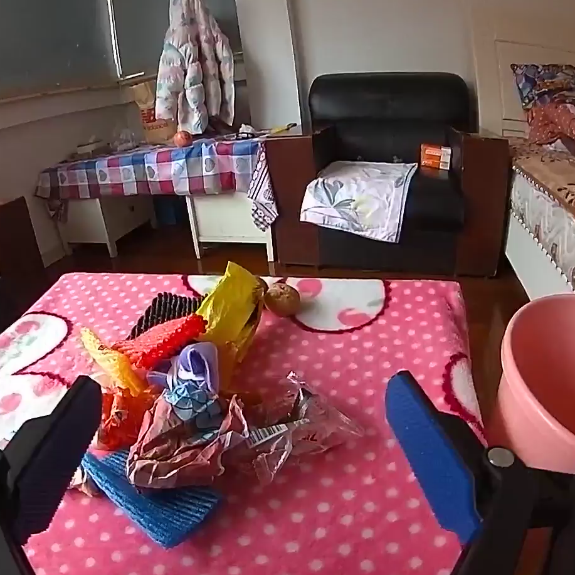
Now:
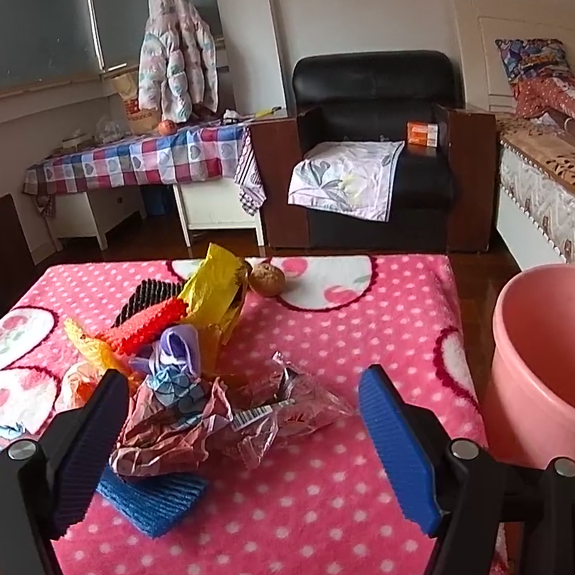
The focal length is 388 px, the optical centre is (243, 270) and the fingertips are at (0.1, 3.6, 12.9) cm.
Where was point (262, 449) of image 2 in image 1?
[275, 466]
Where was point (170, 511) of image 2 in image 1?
[183, 523]
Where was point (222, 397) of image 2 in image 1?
[239, 414]
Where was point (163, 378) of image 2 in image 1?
[182, 393]
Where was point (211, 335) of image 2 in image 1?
[228, 353]
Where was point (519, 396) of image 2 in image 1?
[524, 424]
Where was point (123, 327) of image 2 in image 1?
[141, 340]
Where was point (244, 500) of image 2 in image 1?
[257, 515]
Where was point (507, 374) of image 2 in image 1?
[513, 401]
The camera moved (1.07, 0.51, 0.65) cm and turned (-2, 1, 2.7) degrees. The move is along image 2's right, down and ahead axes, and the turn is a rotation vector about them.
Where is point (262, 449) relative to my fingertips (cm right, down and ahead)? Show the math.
In image 1: (275, 466)
Lens distortion: too large to triangulate
Depth: about 21.3 cm
Right of the camera: about 1.1 cm
Down from the camera: about 10.6 cm
From the fingertips = (right, down, depth) - fingertips = (1.1, 10.6, 21.3) - (0.1, 3.6, 12.9) = (1.0, 7.0, 8.4) cm
If I closed now, would that point be between the fingertips? no
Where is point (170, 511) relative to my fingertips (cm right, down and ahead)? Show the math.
In image 1: (183, 523)
Lens distortion: too large to triangulate
Depth: about 18.6 cm
Right of the camera: about -4.2 cm
Down from the camera: about 13.7 cm
From the fingertips = (right, down, depth) - fingertips = (-4.2, 13.7, 18.6) - (0.1, 3.6, 12.9) = (-4.3, 10.1, 5.7) cm
If I closed now, would that point be between the fingertips? no
